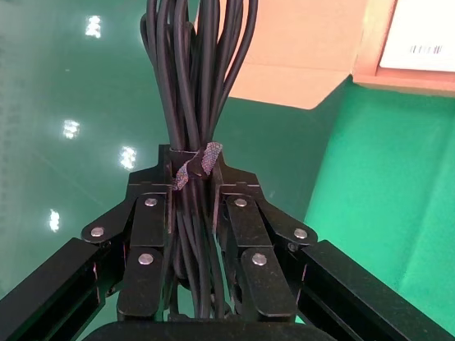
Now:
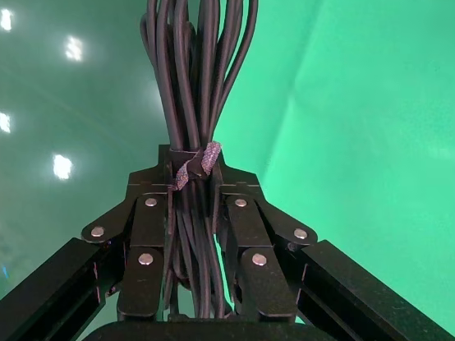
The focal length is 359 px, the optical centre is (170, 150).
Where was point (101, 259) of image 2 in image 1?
on the gripper
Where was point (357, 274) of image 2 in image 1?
on the gripper
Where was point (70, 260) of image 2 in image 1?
on the gripper
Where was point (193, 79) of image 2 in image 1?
moved
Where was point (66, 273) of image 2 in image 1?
on the gripper
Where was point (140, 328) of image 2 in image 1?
on the gripper
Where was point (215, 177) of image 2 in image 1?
on the gripper
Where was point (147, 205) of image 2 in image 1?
on the gripper
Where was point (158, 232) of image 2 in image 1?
on the gripper
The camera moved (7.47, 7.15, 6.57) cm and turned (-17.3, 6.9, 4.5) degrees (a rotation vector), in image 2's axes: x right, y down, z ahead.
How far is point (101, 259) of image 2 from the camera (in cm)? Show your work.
Match in image 1: it moves with the camera, so can't triangulate
Depth by eye: about 10.2 cm
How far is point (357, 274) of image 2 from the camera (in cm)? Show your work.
Match in image 1: it moves with the camera, so can't triangulate
Depth by eye: about 9.1 cm
